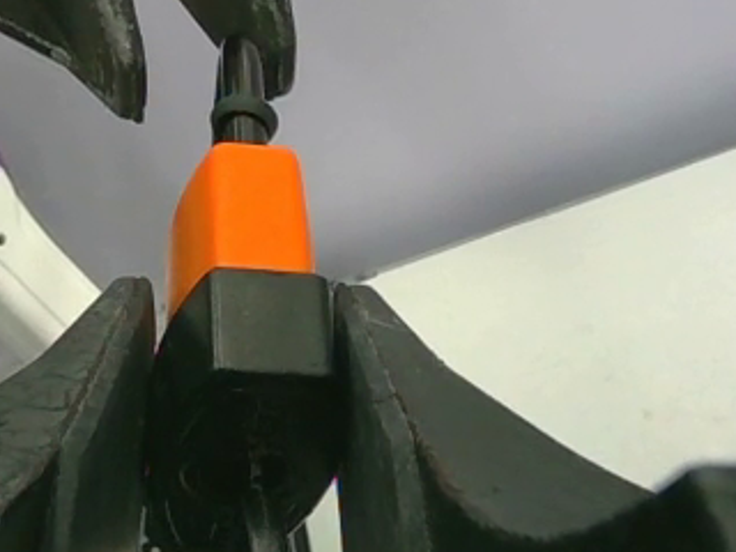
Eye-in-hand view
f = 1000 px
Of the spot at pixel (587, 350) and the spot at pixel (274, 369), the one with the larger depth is the spot at pixel (587, 350).
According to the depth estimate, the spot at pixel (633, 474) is 67 centimeters from the camera.
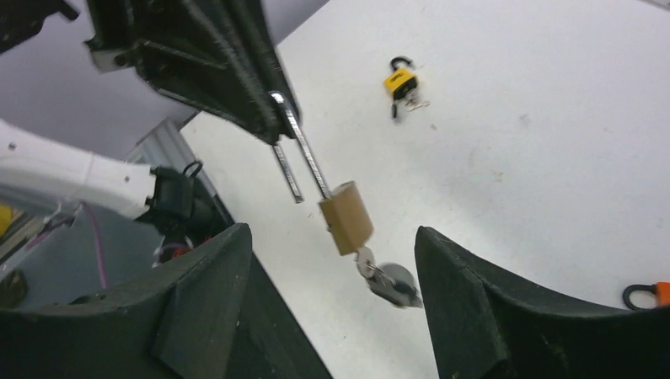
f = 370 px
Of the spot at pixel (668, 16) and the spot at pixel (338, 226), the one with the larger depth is the spot at pixel (668, 16).
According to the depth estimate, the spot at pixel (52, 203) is 74 centimeters from the camera.
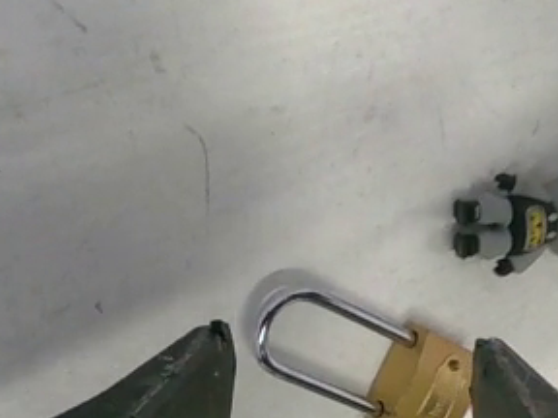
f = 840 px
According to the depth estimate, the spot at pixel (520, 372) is 11 centimeters from the camera.
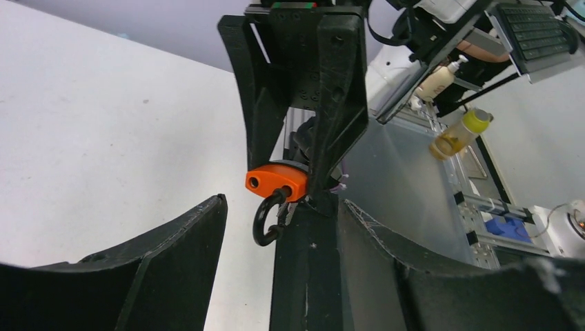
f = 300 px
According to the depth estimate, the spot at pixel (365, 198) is 72 centimeters from the camera.
